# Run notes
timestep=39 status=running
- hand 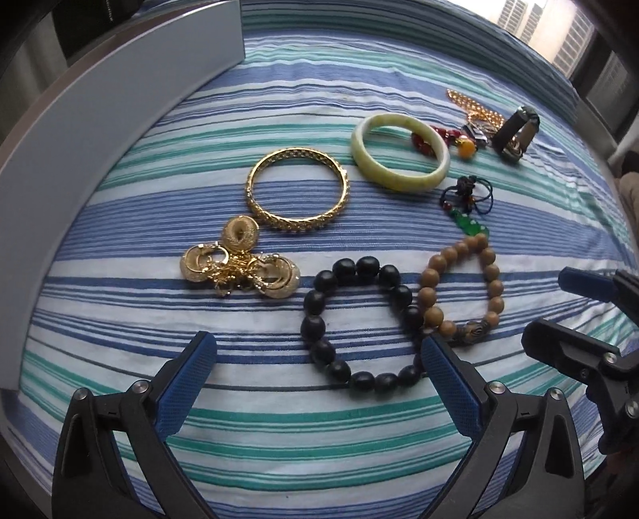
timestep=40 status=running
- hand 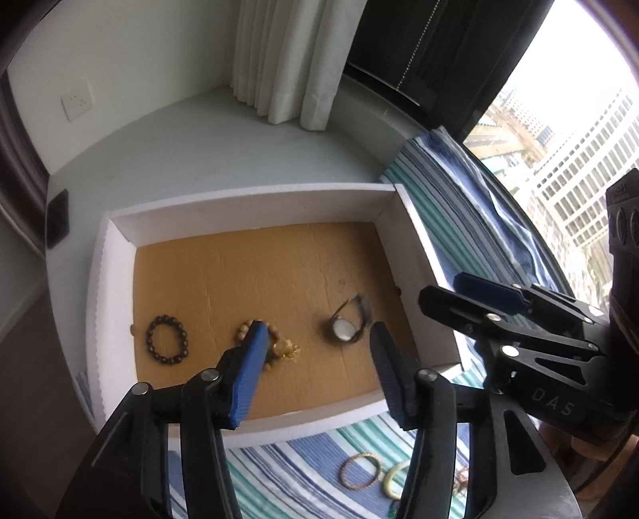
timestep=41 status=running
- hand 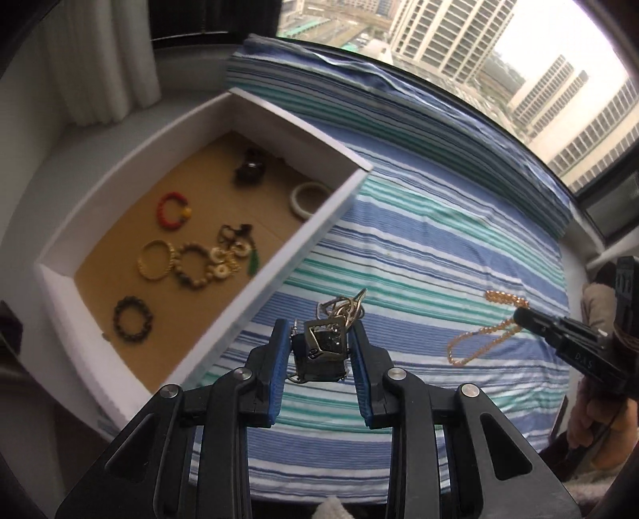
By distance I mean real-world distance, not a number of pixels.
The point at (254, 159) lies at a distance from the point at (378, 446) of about 21in.
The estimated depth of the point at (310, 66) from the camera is 16in.
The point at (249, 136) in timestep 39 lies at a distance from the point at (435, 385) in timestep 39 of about 9in.
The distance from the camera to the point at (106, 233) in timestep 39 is 6in.
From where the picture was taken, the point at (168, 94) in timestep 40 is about 20in away.
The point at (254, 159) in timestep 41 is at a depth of 16in.
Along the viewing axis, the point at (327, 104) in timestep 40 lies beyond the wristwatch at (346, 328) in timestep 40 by 5in.
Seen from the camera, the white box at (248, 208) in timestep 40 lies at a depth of 14in.
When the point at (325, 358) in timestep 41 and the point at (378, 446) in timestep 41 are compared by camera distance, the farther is the point at (378, 446) in timestep 41.
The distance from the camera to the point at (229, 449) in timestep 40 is 10in.
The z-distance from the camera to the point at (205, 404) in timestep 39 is 4in.
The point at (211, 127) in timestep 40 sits 20in from the camera.
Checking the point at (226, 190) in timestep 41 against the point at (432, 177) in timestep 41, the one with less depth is the point at (226, 190) in timestep 41.
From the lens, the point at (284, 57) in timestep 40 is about 15in away.
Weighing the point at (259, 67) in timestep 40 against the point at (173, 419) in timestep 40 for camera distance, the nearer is the point at (173, 419) in timestep 40.
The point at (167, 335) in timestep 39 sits 5in from the camera.
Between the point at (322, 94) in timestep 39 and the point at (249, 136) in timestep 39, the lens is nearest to the point at (249, 136) in timestep 39.
